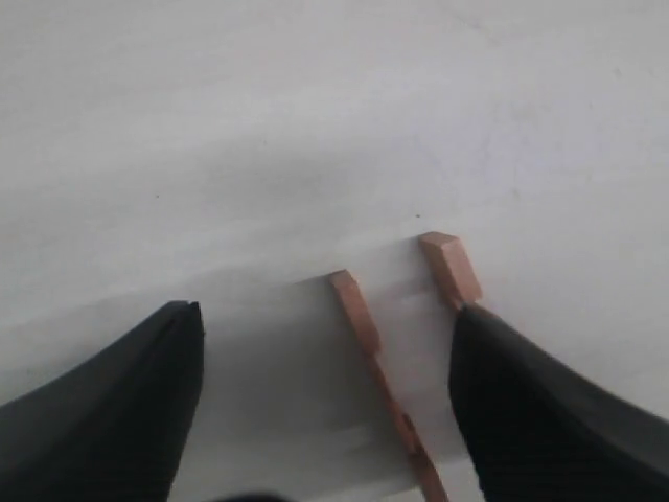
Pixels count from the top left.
Question: What's the camera depth reading for the point at (x=186, y=122)?
Answer: 15.7 centimetres

Question: From the viewpoint of this shot, is the point at (x=22, y=337) under 7 centimetres away?
Answer: nope

Question: How much distance separates the camera from the point at (x=351, y=475)?
Answer: 16.4 centimetres

Question: i need the depth for the point at (x=473, y=367)
Answer: 10.5 centimetres

Question: What's the 3D distance the point at (x=254, y=194) to the point at (x=549, y=358)?
Answer: 9.8 centimetres

Question: Is the point at (x=549, y=358) more than 6 centimetres from where the picture was taken?
Answer: yep

Question: The point at (x=351, y=475) and the point at (x=22, y=337): distance?
Answer: 11.0 centimetres

